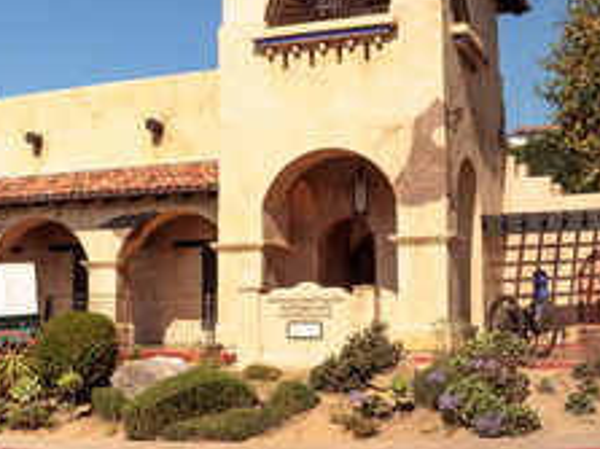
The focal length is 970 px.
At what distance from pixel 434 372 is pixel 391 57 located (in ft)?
22.0

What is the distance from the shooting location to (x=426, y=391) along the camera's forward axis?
1479 cm

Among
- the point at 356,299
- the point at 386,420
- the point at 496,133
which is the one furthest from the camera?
the point at 496,133

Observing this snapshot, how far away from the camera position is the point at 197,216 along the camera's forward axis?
79.8ft

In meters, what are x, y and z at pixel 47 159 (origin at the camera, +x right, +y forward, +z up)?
(-6.56, 25.56, 1.69)

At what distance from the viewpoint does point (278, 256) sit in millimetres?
20979

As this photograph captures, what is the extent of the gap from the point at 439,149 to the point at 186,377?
6312 millimetres

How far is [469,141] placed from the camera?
20.3m

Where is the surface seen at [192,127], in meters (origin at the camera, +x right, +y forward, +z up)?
(-2.57, 23.43, 2.33)

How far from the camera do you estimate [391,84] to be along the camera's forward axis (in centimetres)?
1881

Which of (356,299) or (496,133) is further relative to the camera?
(496,133)

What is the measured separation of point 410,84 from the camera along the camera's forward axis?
61.1 ft

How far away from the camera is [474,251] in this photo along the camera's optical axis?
21022 millimetres

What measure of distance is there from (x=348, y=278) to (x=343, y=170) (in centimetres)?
288

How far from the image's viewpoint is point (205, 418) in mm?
15651

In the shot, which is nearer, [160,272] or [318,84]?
[318,84]

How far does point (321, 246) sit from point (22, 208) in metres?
7.73

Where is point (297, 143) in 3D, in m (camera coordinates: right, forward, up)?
(-0.05, 19.50, 1.62)

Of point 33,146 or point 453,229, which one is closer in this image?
point 453,229

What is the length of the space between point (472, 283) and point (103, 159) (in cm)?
984

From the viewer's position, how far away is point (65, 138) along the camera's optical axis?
83.2 feet

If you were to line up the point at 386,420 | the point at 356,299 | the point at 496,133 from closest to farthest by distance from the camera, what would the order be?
1. the point at 386,420
2. the point at 356,299
3. the point at 496,133

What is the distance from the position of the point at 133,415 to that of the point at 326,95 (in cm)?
735
